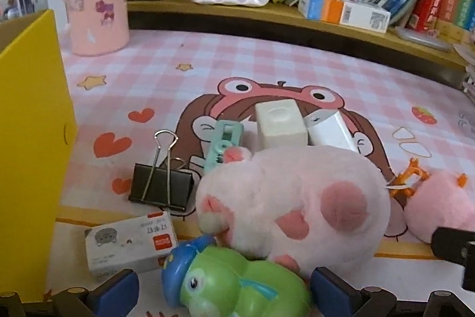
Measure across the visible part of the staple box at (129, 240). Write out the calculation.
Real size ≈ 3.3 cm
Opposite edges: (124, 219), (137, 272)
Apparent size = sqrt((137 - 124)^2 + (272 - 219)^2) = 55 px
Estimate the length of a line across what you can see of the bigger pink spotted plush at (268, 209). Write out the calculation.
Real size ≈ 10.4 cm
Opposite edges: (195, 208), (390, 212)
Apparent size = sqrt((390 - 195)^2 + (212 - 208)^2) = 195 px
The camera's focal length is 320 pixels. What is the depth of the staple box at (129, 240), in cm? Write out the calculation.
Distance from the camera = focal length * real size / apparent size = 320 * 3.3 / 55 = 19.2 cm
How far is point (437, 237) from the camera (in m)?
0.156
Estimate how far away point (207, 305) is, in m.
0.137
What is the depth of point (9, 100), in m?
0.134
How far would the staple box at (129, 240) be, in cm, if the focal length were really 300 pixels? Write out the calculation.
Distance from the camera = focal length * real size / apparent size = 300 * 3.3 / 55 = 18.0 cm
